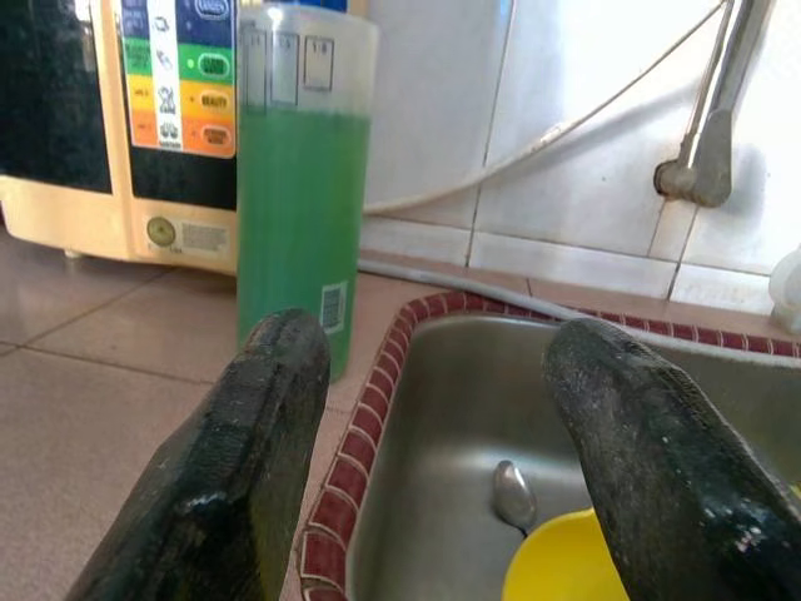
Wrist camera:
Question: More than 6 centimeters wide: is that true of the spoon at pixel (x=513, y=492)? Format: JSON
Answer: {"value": false}

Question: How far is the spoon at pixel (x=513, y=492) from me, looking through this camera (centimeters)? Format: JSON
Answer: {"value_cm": 40.7}

